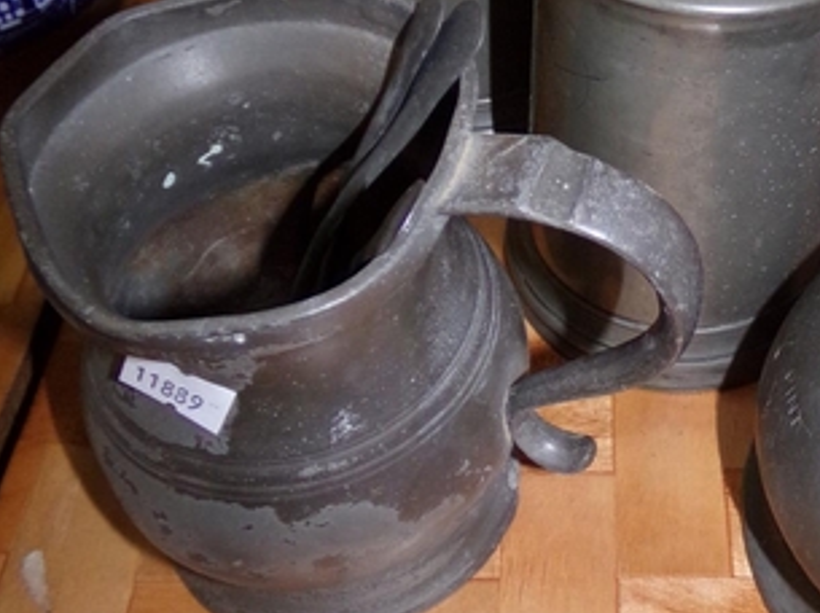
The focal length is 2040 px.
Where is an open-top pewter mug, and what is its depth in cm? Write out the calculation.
Location: (323, 377)
Edges: (114, 22), (479, 560)
Span in the image = sqrt((479 - 114)^2 + (560 - 22)^2) = 650 px
Physical span: about 16.5 cm
Depth = focal length * physical span / span in the image = 2040 * 16.5 / 650 = 51.8 cm
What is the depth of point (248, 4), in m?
0.54
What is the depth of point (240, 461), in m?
0.50
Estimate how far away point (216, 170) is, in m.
0.57
